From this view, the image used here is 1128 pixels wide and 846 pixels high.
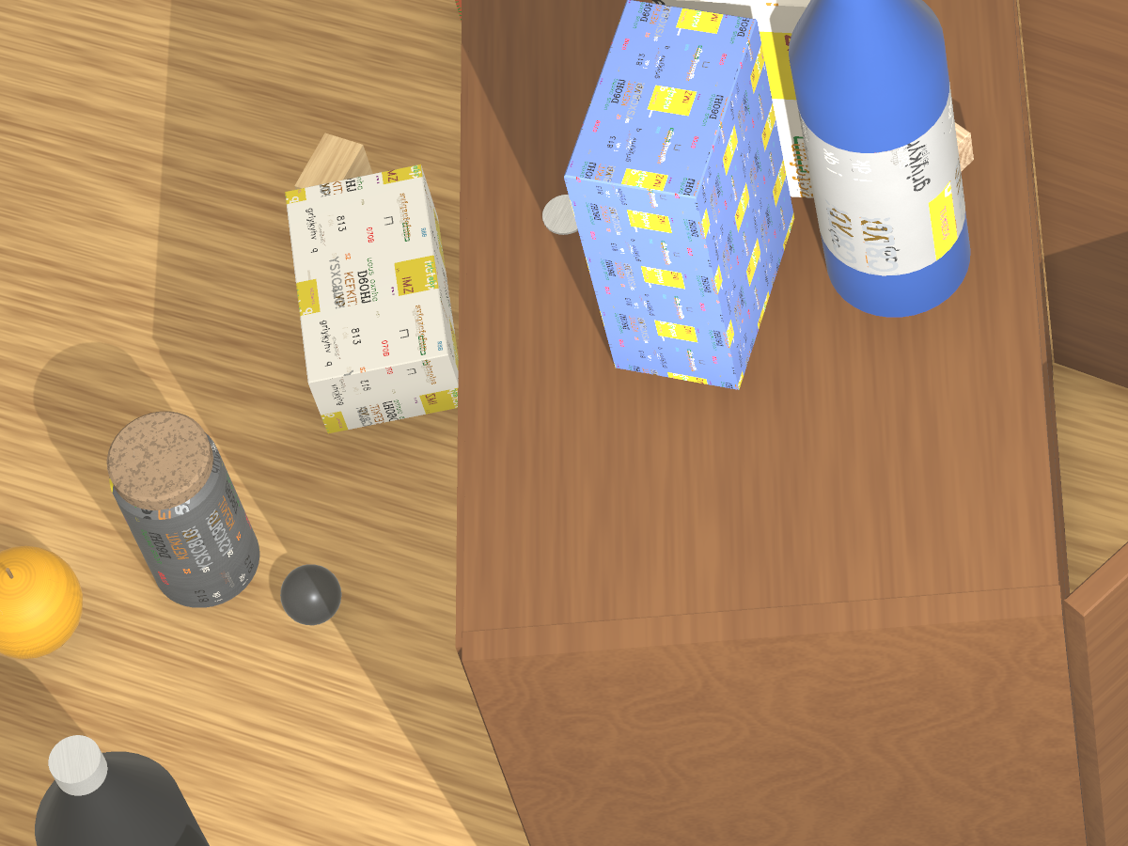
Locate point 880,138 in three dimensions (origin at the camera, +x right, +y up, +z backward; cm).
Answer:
(15.4, 13.9, -199.7)

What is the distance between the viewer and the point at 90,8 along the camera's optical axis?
2.973 meters

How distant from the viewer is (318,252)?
2.748 metres

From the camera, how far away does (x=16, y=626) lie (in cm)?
264.4

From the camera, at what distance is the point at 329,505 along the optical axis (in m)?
2.722

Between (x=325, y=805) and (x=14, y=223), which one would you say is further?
(x=14, y=223)

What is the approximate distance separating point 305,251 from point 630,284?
717mm

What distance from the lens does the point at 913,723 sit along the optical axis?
2.128 meters

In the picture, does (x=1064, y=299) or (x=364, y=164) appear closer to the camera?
(x=1064, y=299)

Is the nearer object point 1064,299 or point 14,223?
point 1064,299

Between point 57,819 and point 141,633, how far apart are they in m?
0.379

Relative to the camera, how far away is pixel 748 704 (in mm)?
2109

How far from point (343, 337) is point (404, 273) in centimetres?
6.2

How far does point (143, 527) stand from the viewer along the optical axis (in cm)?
260.6

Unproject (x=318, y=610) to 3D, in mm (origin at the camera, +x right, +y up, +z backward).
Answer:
(-159, -121, -2648)

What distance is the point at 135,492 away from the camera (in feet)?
8.463

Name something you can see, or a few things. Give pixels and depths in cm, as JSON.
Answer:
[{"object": "box", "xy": [681, 193], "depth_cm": 197.8}]

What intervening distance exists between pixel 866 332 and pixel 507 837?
22.54 inches
